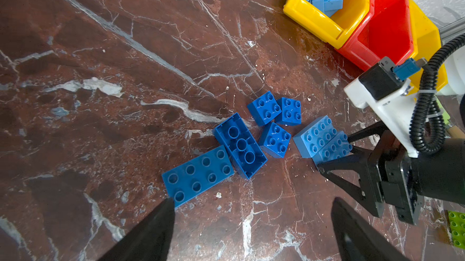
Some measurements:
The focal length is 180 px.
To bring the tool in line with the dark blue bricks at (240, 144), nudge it left.
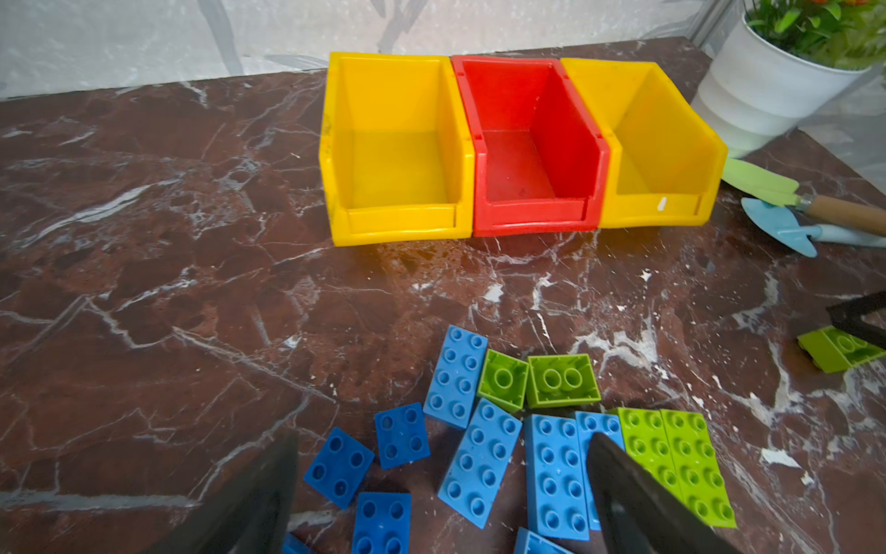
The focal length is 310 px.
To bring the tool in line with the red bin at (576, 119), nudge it right.
